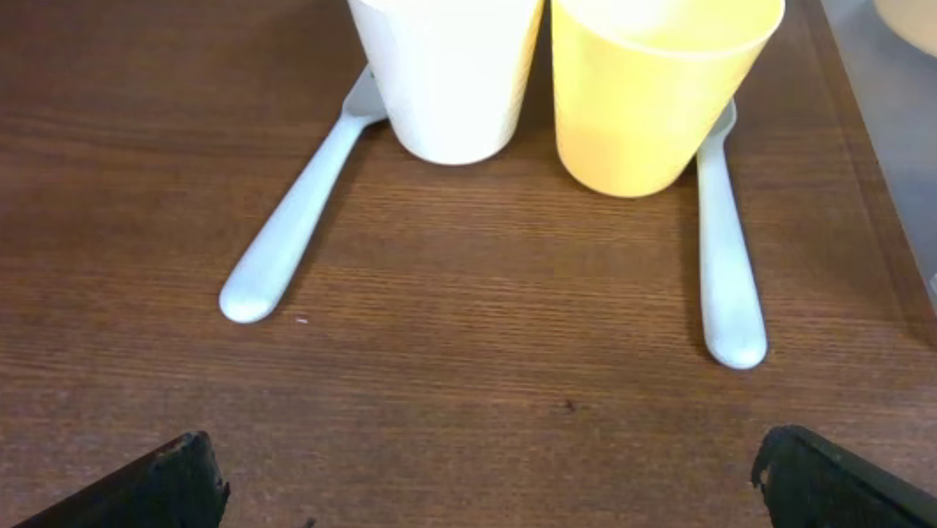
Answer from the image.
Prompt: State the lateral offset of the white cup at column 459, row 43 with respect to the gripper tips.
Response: Left 1.3 centimetres.

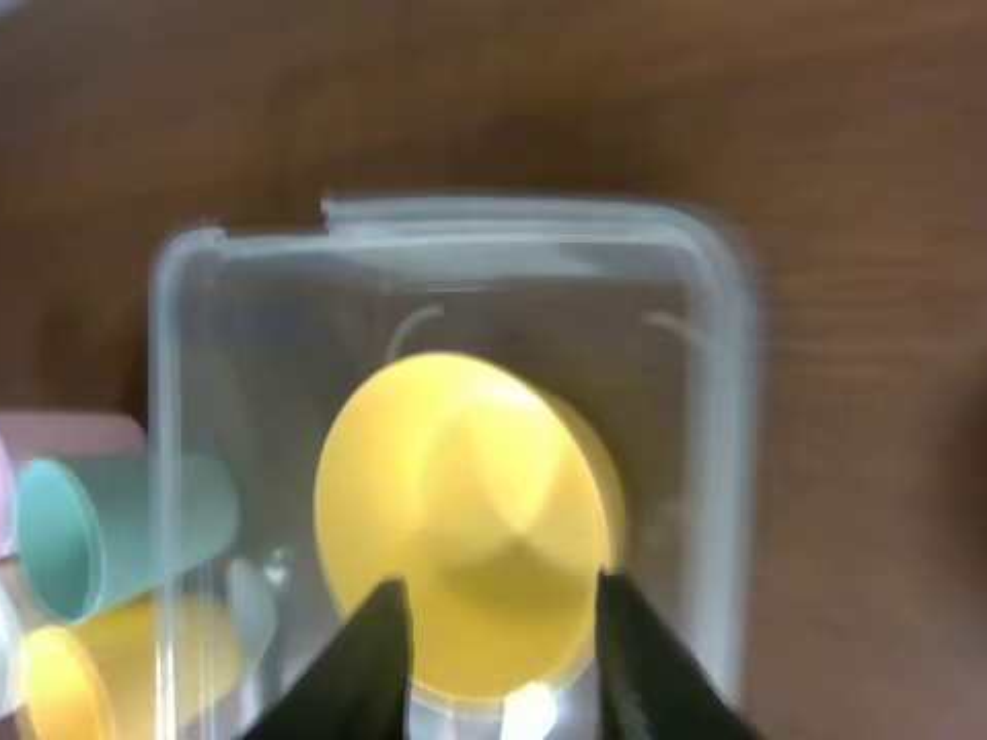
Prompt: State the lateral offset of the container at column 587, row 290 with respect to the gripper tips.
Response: Right 3.6 centimetres.

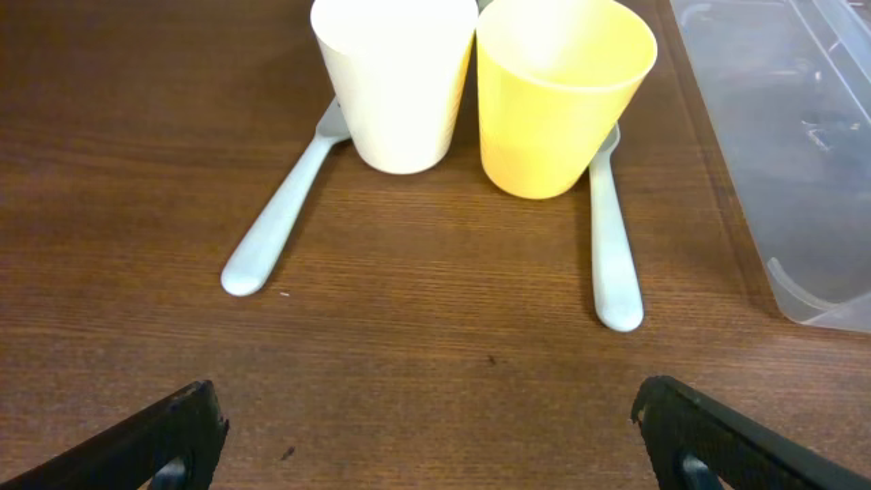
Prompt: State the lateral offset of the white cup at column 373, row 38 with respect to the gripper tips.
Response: Left 3.1 centimetres.

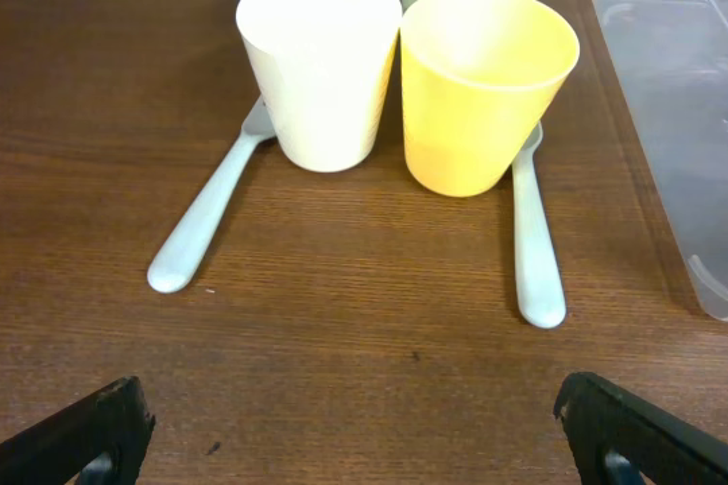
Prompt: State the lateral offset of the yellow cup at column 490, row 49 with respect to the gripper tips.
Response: Right 6.6 centimetres.

